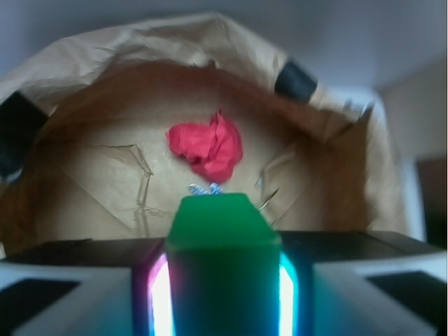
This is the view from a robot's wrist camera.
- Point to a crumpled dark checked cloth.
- I can't spot any crumpled dark checked cloth.
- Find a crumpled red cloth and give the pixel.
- (206, 147)
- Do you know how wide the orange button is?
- I can't see the orange button here.
